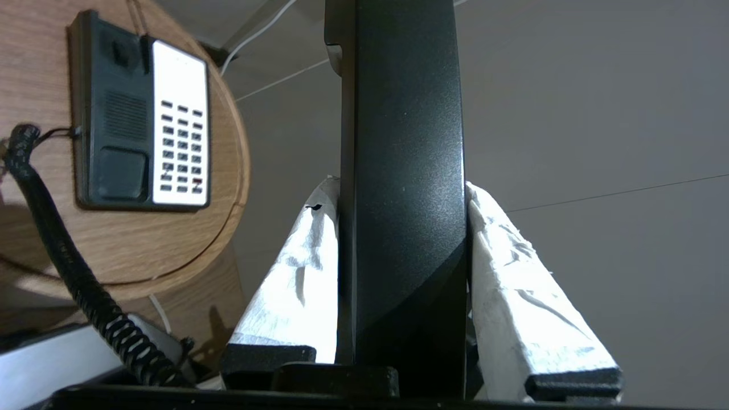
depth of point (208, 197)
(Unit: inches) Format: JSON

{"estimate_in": 19.9}

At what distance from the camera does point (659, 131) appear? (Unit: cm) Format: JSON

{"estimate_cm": 70.0}

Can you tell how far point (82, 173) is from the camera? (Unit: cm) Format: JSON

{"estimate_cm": 39.0}

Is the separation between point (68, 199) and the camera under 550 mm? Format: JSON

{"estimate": true}

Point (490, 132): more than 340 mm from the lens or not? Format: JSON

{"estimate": true}

